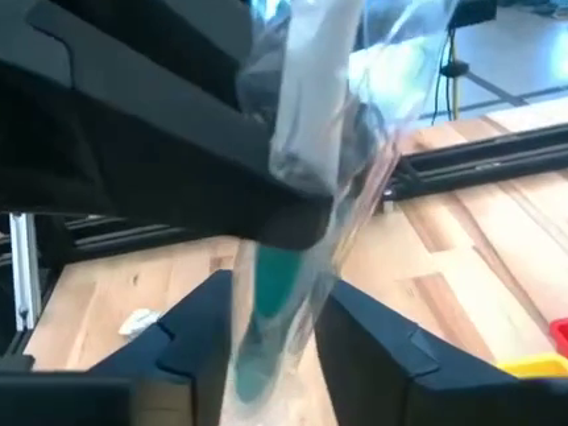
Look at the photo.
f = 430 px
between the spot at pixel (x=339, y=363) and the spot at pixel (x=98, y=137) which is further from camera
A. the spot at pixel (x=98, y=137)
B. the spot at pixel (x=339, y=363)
B
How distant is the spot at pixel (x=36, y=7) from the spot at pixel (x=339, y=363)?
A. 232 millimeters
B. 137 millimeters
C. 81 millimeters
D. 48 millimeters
C
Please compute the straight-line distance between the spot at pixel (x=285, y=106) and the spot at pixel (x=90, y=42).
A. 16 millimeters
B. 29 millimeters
B
